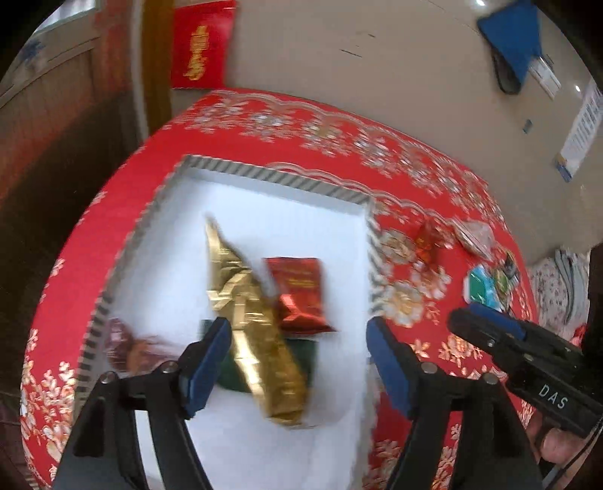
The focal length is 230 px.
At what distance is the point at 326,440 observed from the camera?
14.5cm

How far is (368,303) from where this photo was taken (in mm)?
202

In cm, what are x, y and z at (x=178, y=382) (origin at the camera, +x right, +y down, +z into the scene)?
(-4.3, 4.4, 6.7)

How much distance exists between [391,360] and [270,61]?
616 mm

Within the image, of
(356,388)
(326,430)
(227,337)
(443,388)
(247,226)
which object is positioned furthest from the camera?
(247,226)

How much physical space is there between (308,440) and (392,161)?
45.2 centimetres

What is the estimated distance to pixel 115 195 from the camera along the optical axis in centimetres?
22.1

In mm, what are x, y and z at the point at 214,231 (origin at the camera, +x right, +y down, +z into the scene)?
(-67, -22, 175)

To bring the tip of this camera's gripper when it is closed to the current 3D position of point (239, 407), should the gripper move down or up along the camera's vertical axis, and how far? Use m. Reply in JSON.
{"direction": "down", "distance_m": 0.080}

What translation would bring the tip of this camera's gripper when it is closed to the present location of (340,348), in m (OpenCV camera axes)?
(0.037, 0.044, 0.059)

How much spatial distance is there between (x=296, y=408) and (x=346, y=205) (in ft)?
0.709

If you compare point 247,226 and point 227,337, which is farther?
point 247,226

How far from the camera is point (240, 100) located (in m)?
0.409

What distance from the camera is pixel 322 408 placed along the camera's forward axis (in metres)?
0.160

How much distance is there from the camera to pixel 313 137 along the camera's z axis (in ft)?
1.207

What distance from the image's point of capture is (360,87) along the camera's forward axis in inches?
17.01

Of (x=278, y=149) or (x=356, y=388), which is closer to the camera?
(x=356, y=388)

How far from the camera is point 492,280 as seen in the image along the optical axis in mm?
258

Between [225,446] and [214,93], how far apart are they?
0.623 m

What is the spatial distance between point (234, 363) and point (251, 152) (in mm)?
281

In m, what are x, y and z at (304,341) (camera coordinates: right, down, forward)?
(0.005, 0.067, 0.180)

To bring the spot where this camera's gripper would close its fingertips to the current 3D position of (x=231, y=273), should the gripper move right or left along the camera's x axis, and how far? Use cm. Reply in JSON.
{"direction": "left", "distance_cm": 5.1}

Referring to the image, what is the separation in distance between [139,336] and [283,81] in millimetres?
589

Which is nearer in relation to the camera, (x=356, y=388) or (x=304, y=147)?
(x=356, y=388)

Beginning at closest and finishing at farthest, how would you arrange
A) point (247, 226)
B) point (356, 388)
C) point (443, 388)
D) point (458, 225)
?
point (443, 388) < point (356, 388) < point (247, 226) < point (458, 225)

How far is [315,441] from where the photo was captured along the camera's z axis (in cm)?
14.3

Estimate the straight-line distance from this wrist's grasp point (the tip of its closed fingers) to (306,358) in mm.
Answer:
64
